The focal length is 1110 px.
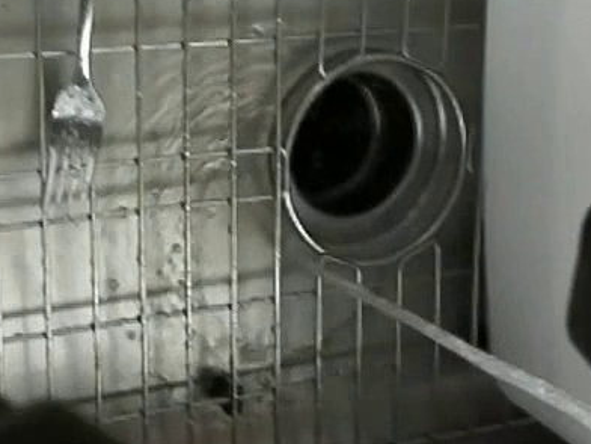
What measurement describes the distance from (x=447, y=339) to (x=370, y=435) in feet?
0.323

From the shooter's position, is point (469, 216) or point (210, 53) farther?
point (469, 216)

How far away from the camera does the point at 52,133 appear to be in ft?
1.774

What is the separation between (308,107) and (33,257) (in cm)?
17.2

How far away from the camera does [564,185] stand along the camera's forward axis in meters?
0.591

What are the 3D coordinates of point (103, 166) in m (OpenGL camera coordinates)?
(-0.099, 0.028, -0.566)

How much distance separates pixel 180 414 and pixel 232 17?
8.68 inches

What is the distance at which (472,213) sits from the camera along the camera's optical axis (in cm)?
68.9

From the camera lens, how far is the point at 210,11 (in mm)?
575

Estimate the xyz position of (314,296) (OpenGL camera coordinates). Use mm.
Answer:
(9, -42, -654)

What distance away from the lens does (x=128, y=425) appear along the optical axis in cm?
61.0

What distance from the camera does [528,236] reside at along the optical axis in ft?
2.070

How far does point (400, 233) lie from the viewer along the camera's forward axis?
685mm

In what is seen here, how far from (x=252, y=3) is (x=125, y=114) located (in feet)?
0.297

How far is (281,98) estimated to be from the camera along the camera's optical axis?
2.003 ft

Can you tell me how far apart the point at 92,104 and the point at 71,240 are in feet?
0.255

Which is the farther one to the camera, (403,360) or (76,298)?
(403,360)

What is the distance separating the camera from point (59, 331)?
57.6cm

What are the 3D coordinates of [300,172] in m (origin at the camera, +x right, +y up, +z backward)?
(0.002, 0.028, -0.649)

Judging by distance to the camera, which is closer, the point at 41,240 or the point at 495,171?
the point at 41,240

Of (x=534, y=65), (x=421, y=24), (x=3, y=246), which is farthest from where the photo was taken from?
(x=421, y=24)

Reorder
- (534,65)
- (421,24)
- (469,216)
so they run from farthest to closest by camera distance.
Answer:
(469,216)
(421,24)
(534,65)

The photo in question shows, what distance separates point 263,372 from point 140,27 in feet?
0.698
